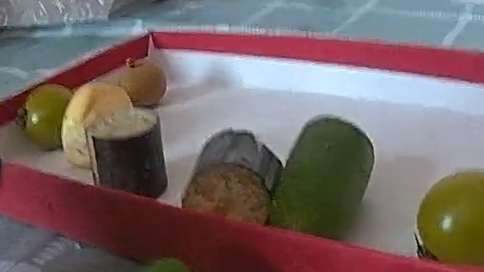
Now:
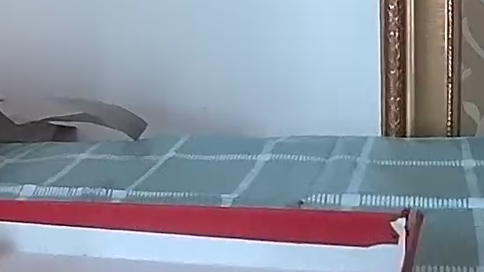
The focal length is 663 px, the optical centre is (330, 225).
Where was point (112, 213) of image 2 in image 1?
[323, 48]
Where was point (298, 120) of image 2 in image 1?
out of view
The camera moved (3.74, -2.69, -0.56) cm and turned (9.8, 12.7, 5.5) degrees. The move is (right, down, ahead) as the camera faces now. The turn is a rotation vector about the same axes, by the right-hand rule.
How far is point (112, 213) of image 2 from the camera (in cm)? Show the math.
Same point in image 1: (323, 48)
Lens distortion: too large to triangulate
Estimated depth ≈ 38.8 cm
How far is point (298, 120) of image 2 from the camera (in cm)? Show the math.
Same point in image 1: out of view, so can't triangulate
Estimated depth ≈ 80.9 cm
